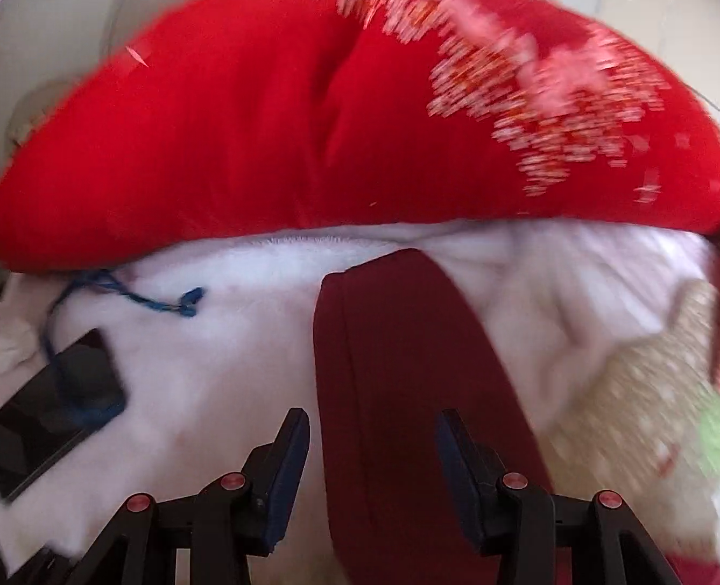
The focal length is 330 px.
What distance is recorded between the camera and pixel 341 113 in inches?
6.17

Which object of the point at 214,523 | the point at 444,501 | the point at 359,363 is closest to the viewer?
the point at 214,523

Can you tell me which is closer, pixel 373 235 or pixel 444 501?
pixel 444 501

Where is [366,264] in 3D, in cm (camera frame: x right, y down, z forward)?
(0.5, -1.9, 22.5)

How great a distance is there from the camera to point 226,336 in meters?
0.207

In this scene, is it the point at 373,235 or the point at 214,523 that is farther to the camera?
the point at 373,235

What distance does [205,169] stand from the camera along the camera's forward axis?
165 mm

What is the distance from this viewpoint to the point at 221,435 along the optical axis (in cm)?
16.7

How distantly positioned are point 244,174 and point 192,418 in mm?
146

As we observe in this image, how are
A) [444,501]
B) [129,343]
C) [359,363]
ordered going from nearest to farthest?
1. [444,501]
2. [359,363]
3. [129,343]

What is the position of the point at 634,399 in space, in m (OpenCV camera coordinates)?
(0.198, 0.070, 0.169)

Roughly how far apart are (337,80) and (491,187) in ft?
0.374

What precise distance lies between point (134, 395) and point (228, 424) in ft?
0.258

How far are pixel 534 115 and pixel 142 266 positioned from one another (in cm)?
31.0

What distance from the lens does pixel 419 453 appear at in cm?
13.8

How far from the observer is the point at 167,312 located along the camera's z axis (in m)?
0.218

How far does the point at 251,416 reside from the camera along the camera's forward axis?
174mm

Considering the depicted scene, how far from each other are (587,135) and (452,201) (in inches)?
4.63

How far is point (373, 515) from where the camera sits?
12.2 cm

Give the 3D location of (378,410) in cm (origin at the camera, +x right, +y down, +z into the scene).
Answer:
(0.9, 5.7, 15.3)

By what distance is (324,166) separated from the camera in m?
0.173

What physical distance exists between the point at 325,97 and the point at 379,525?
0.680 feet

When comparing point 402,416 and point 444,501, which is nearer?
point 444,501
